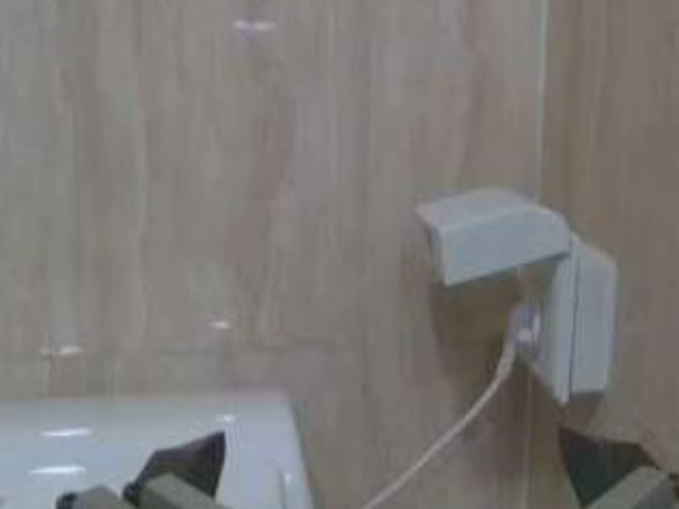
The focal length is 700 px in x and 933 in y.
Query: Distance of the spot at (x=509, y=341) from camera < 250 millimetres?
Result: no
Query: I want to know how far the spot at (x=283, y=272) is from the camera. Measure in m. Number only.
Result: 0.673
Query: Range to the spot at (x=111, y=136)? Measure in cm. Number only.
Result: 63.6
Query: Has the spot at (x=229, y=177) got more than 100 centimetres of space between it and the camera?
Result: no
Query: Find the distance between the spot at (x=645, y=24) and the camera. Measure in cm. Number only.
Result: 54.3
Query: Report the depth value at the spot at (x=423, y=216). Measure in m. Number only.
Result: 0.599
